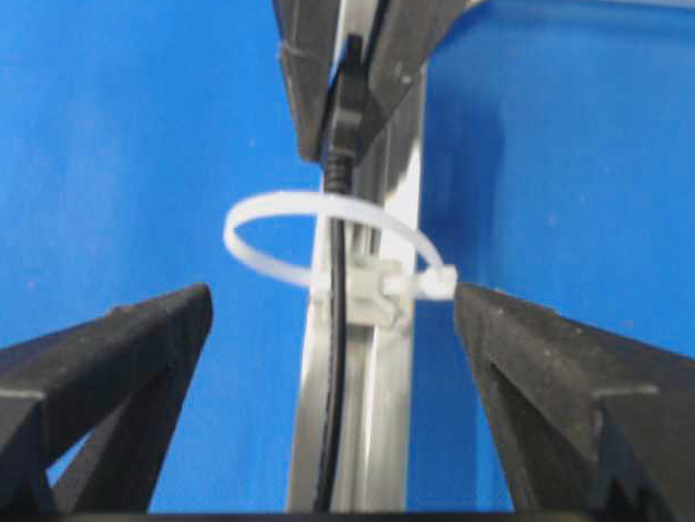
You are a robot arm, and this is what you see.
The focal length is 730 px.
closest between the spot at column 670, row 420 and the spot at column 393, row 478 = The spot at column 670, row 420.
the spot at column 535, row 337 camera distance = 108 millimeters.
the spot at column 688, row 467 depth (from camera) = 70 millimeters.
distance camera to the spot at column 179, row 490 = 204 millimeters.
distance the spot at column 535, row 337 to the spot at column 179, row 490 = 133 millimeters.
lens-to-spot at column 177, row 183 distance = 247 millimeters.
lens-to-spot at column 456, row 345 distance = 225 millimeters.
